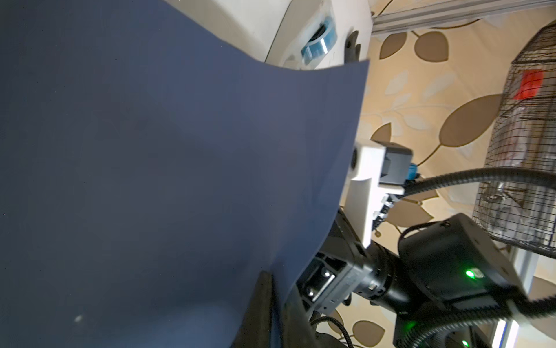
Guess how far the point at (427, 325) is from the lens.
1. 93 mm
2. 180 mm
2
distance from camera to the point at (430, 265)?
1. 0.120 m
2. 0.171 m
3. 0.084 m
2
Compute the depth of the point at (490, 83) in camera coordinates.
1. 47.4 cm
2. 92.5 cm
1
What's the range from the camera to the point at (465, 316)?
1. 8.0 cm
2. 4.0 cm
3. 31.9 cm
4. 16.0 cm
4
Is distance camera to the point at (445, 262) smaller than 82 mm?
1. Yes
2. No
2
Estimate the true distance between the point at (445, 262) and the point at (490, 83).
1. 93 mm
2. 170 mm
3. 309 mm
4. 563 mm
4
